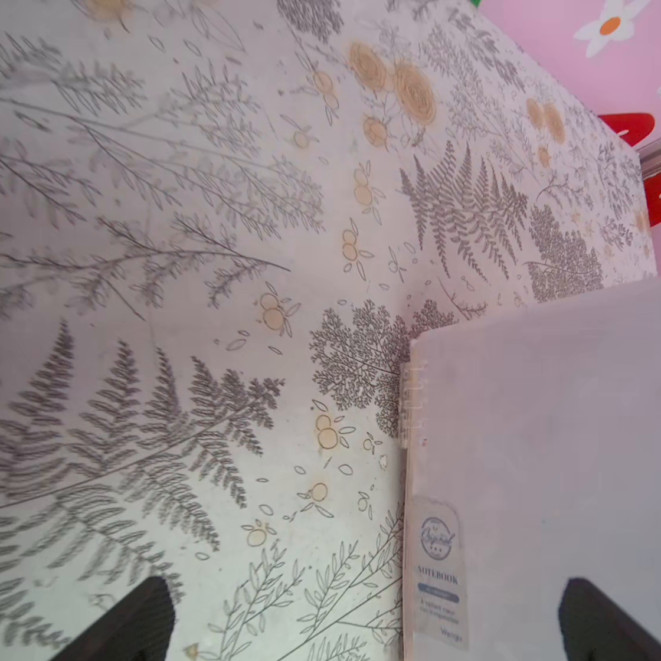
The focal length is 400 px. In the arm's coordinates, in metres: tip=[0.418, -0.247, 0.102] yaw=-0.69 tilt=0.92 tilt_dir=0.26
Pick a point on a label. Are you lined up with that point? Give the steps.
Label: at (439, 542)
Where the gripper would land if lowered vertically: (247, 540)
Offset right in the picture ≈ 0.079 m
Offset up in the picture ≈ -0.003 m
Picture right, in the arm's axes = (cos(yaw), sin(yaw)) = (cos(-0.69), sin(-0.69)) = (0.771, -0.637)
Picture up, in the arm's axes = (-sin(yaw), cos(yaw)) = (0.637, 0.771)
Move = offset right × picture right + offset up × picture up = 0.079 × (0.771, -0.637) + (-0.003) × (0.637, 0.771) = (0.059, -0.053) m
New position = tip + move = (0.418, -0.247) + (0.059, -0.053) = (0.477, -0.300) m
Length of the move = √(0.059² + (-0.053)²) = 0.079 m
Lined up (within 0.02 m)? 0.079 ≥ 0.02, so no
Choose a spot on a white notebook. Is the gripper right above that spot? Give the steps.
White notebook: at (628, 434)
Where the gripper would land if lowered vertically: (247, 540)
Offset right in the picture ≈ 0.091 m
Offset up in the picture ≈ 0.037 m
Picture right, in the arm's axes = (cos(yaw), sin(yaw)) = (cos(-0.69), sin(-0.69)) = (0.771, -0.637)
Picture up, in the arm's axes = (-sin(yaw), cos(yaw)) = (0.637, 0.771)
Move = offset right × picture right + offset up × picture up = 0.091 × (0.771, -0.637) + 0.037 × (0.637, 0.771) = (0.094, -0.029) m
New position = tip + move = (0.418, -0.247) + (0.094, -0.029) = (0.512, -0.276) m
Length of the move = √(0.094² + (-0.029)²) = 0.098 m
Lined up (within 0.02 m)? 0.098 ≥ 0.02, so no
